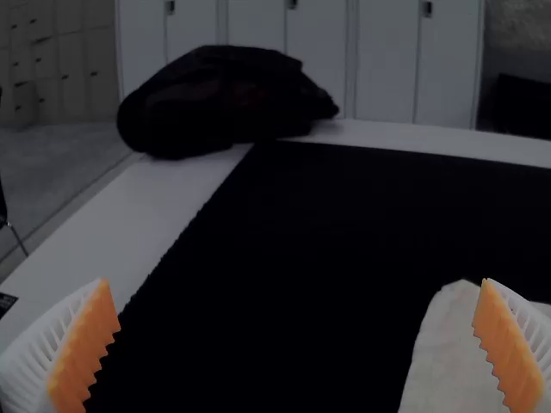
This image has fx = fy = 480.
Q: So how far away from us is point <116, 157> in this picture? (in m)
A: Roughly 3.08 m from the viewpoint.
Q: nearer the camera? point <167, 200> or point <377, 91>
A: That's point <167, 200>.
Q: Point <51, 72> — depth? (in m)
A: It's 3.78 m away.
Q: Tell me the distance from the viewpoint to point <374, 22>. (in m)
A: 3.24 m or so.
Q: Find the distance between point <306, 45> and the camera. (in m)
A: It's 3.42 m away.
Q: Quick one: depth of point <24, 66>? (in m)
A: About 3.75 m.
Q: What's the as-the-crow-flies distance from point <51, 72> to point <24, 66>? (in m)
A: Best guess: 0.39 m.
